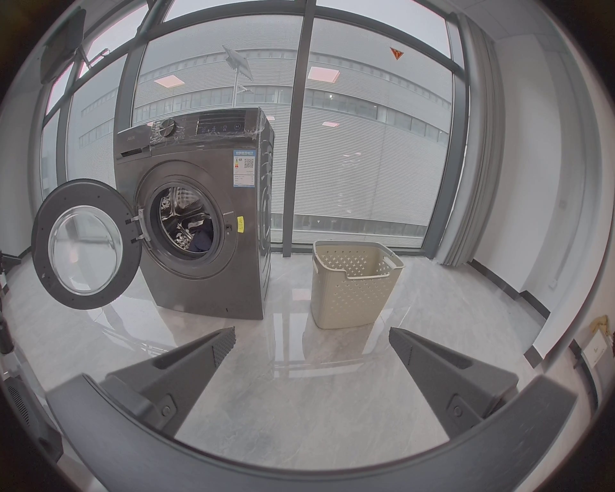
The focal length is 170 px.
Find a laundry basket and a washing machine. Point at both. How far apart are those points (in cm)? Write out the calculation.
Laundry basket: pixel (352, 287), depth ~ 61.7 cm
Washing machine: pixel (192, 274), depth ~ 58.7 cm
Offset in the image plane ~ 63.8 cm
Depth offset = 61.7 - 58.7 = 3.0 cm
Straight-line distance = sqrt(offset in the image plane**2 + depth offset**2) = sqrt(63.8**2 + 3.0**2) = 63.9 cm
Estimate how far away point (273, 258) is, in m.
1.264
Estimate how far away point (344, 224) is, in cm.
140.4
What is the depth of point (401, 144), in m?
1.130
